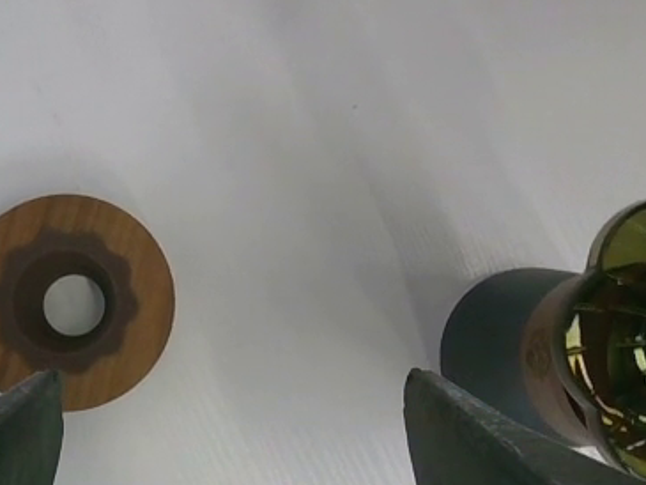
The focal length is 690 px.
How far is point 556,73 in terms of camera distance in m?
0.390

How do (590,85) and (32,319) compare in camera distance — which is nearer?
(32,319)

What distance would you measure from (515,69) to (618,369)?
21.4 centimetres

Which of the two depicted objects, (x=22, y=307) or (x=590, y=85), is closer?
(x=22, y=307)

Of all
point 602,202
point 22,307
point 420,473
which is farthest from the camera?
point 602,202

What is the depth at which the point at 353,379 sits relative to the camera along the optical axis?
0.344m

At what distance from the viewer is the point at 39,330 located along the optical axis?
31.0cm

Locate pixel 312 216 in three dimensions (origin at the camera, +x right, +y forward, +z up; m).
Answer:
(-0.006, 0.354, 0.013)

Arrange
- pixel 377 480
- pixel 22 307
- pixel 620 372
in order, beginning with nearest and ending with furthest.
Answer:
pixel 620 372, pixel 22 307, pixel 377 480

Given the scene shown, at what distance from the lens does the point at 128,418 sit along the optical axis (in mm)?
322

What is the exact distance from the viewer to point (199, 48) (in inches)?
14.15

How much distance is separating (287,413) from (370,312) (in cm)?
6.5

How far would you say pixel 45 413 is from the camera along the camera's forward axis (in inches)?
5.01

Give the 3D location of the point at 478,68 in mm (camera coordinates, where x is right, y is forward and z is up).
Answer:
(80, 383, 91)

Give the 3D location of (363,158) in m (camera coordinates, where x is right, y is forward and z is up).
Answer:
(0.020, 0.364, 0.042)

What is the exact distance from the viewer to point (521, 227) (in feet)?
1.221

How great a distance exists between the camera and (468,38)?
385 mm

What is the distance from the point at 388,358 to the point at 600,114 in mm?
174

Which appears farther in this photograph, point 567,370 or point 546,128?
point 546,128

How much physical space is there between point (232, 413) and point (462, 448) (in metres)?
0.234

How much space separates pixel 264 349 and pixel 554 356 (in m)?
0.152

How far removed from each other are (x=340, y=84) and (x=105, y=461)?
0.735ft

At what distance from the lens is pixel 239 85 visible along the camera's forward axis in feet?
1.180
